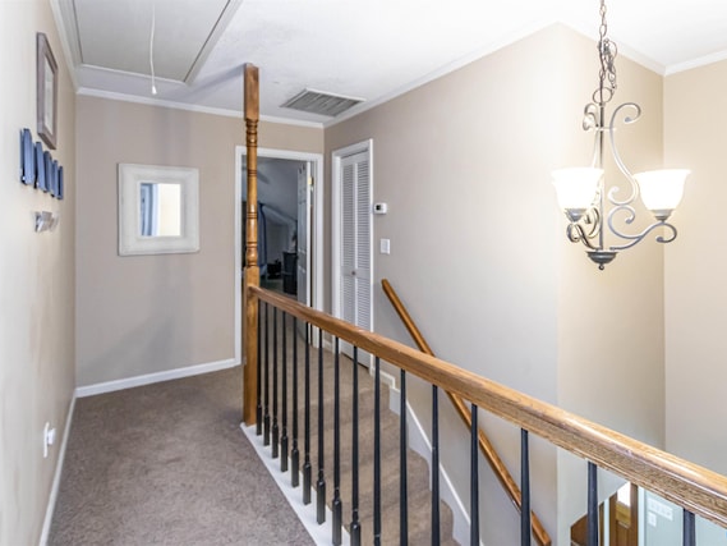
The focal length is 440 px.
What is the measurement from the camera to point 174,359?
380cm

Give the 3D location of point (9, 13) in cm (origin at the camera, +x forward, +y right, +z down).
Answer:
(124, -98, -72)

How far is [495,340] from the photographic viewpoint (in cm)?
266

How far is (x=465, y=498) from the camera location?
3.03 metres

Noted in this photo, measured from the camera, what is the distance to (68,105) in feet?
9.30

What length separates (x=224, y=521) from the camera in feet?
6.31

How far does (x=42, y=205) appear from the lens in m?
1.84

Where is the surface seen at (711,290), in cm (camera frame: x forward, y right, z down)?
(282, 223, 11)

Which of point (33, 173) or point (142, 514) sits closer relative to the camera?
point (33, 173)

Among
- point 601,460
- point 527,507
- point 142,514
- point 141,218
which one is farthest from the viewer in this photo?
point 141,218

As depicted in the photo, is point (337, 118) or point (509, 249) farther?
point (337, 118)

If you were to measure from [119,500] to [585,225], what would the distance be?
107 inches

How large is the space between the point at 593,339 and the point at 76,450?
3.00 meters

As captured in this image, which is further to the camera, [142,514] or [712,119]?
[712,119]

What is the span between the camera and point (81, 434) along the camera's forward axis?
2734 millimetres

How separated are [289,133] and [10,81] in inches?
123

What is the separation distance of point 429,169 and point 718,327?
6.94 ft

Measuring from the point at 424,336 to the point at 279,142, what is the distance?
2347 millimetres

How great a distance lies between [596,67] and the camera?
8.11 ft

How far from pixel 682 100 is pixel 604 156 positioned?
913 millimetres

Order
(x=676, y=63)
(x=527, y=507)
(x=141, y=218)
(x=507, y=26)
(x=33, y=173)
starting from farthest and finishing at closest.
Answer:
(x=141, y=218)
(x=676, y=63)
(x=507, y=26)
(x=33, y=173)
(x=527, y=507)

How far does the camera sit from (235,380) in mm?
3704

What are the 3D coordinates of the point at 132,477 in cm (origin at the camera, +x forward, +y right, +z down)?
(225, -116, 103)
